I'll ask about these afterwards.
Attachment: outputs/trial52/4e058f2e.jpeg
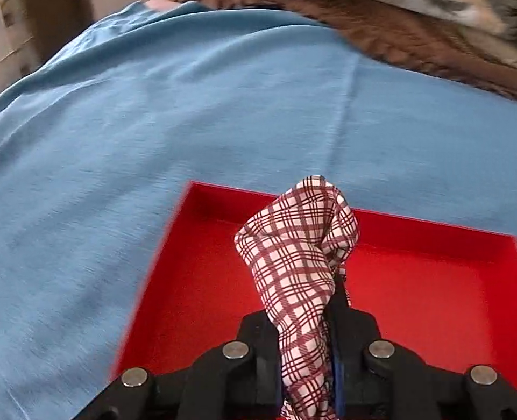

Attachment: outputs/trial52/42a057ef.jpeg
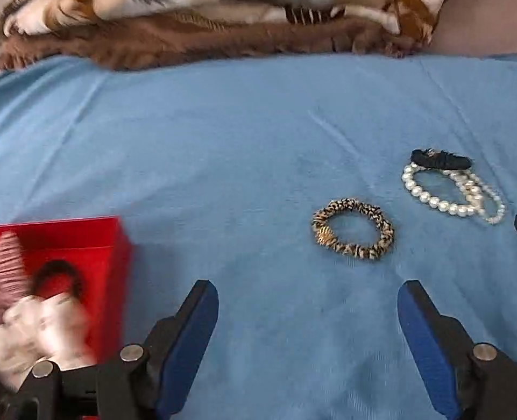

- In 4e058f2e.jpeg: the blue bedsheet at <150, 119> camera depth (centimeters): 31.7
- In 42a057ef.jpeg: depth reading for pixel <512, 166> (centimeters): 26.7
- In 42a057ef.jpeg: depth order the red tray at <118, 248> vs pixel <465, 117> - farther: pixel <465, 117>
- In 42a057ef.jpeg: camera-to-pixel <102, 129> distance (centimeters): 35.6
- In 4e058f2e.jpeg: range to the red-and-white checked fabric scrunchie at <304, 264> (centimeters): 9.6
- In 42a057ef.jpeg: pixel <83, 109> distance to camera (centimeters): 39.1
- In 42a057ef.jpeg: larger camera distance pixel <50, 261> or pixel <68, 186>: pixel <68, 186>
